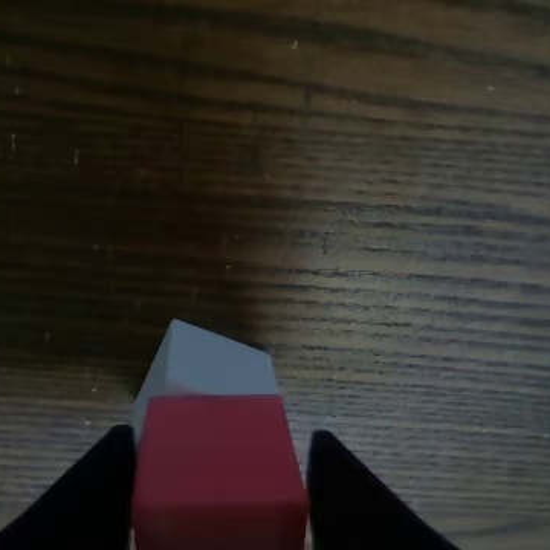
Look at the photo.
Is the gripper lined up with the white cube at (214, 364) to within 20 mm? Answer: yep
From fingertips to the red cube at (214, 482), what's the distance? (in mm) Use a full sentence. Answer: The Euclidean distance from the gripper fingertips to the red cube at (214, 482) is 23 mm.
what depth is the white cube at (214, 364) at
(in mm) Use a full sentence. Answer: Measured from the camera, the white cube at (214, 364) is 109 mm away.
